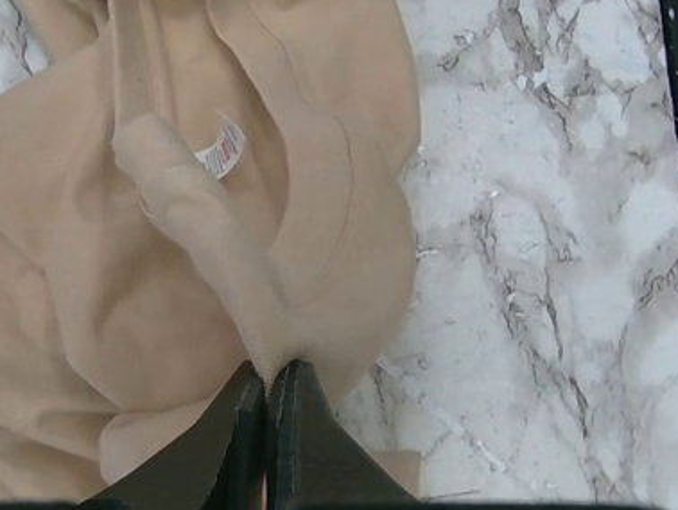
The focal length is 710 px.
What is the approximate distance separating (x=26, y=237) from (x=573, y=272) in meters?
0.270

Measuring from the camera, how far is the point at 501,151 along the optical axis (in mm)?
383

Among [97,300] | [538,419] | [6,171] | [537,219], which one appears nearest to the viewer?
[97,300]

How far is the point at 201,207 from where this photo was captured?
0.172 m

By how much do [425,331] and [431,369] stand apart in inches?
0.75

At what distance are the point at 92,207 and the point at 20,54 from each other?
13.3cm

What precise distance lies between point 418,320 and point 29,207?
19.3 cm

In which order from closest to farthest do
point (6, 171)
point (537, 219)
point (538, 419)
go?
point (6, 171) → point (538, 419) → point (537, 219)

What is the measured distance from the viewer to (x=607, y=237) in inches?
14.85

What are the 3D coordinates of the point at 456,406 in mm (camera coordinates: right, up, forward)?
(58, -76, 350)

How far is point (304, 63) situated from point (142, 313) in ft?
0.434

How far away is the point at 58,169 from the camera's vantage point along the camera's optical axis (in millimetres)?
311

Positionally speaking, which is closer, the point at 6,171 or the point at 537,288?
the point at 6,171

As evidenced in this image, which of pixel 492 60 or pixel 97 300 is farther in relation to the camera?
pixel 492 60

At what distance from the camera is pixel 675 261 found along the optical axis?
0.378 metres

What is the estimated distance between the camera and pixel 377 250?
0.245m

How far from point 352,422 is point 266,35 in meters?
0.186

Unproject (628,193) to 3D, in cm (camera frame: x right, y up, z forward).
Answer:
(15.5, 3.3, 38.4)

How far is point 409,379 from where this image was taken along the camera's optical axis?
0.351 m

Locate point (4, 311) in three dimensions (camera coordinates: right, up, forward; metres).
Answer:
(-0.154, -0.026, 0.315)

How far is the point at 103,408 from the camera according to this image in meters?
0.298

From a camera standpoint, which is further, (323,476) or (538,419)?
(538,419)

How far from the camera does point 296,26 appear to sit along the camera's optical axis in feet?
1.078
